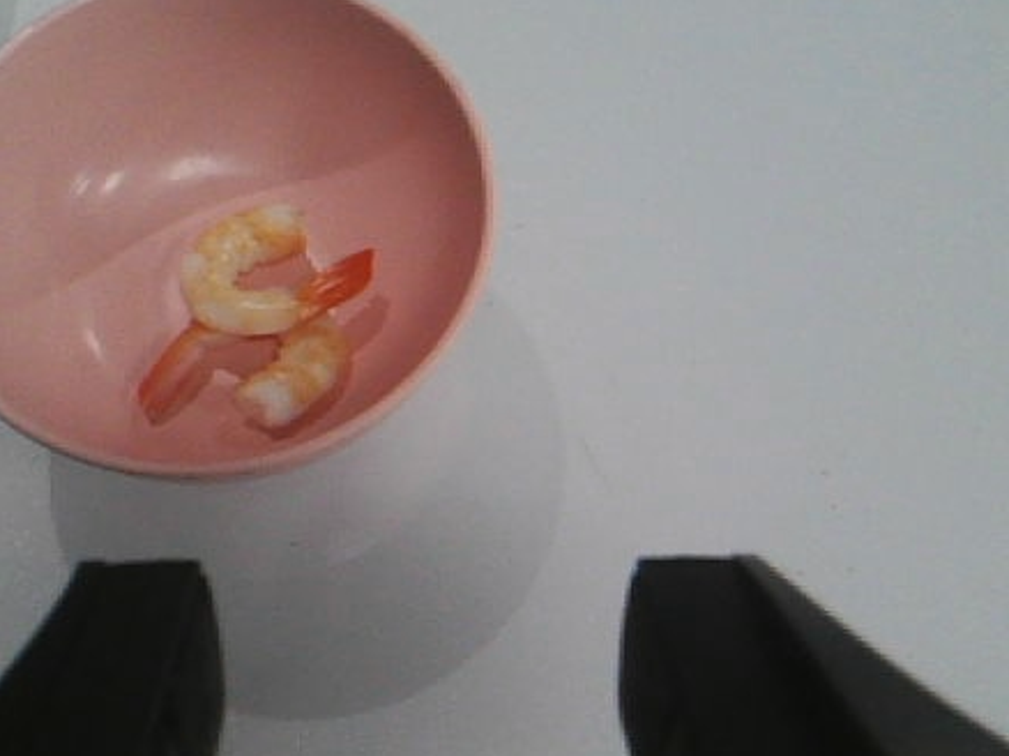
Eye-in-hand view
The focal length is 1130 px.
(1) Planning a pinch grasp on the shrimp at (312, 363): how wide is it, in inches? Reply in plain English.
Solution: The breadth of the shrimp at (312, 363) is about 0.7 inches.
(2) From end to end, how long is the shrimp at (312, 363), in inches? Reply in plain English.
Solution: The object referred to as the shrimp at (312, 363) is roughly 1.3 inches long.
